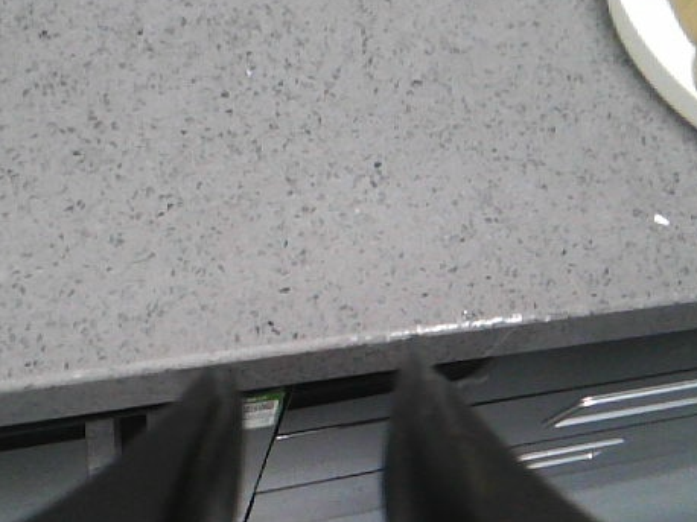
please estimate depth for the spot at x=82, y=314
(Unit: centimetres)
In camera coordinates, the spot at x=82, y=314 has a depth of 22.4 centimetres.
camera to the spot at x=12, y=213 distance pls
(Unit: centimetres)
The z-distance from the camera to the spot at x=12, y=213 is 23.4 centimetres.
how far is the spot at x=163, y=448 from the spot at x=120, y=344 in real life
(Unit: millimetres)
The spot at x=120, y=344 and the spot at x=163, y=448 sit about 139 millimetres from each other.
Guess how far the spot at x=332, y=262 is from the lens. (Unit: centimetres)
The spot at x=332, y=262 lies at roughly 24.4 centimetres from the camera.
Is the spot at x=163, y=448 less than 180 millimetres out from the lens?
yes
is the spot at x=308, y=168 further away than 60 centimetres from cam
no
